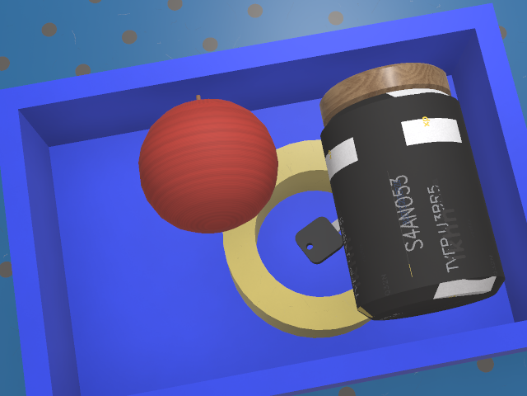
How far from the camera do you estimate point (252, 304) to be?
20.27 inches

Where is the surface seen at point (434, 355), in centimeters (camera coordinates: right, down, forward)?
(9.2, 8.4, 47.4)

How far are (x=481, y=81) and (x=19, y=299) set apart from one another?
296mm

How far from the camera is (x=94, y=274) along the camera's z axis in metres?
0.560

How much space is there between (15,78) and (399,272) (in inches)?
12.20

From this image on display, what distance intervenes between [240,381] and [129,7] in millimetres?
279

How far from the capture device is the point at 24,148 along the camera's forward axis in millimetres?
510

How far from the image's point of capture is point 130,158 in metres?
0.579

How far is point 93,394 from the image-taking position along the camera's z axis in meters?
0.541

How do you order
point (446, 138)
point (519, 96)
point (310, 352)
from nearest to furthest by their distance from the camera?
point (446, 138), point (310, 352), point (519, 96)

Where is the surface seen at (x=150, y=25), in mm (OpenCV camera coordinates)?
(-78, -119, 606)

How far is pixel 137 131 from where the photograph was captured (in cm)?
58.3

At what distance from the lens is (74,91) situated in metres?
0.514

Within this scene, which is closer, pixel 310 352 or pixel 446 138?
pixel 446 138

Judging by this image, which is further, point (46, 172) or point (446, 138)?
point (46, 172)

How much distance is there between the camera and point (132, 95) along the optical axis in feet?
1.716

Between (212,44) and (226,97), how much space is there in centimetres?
6.3
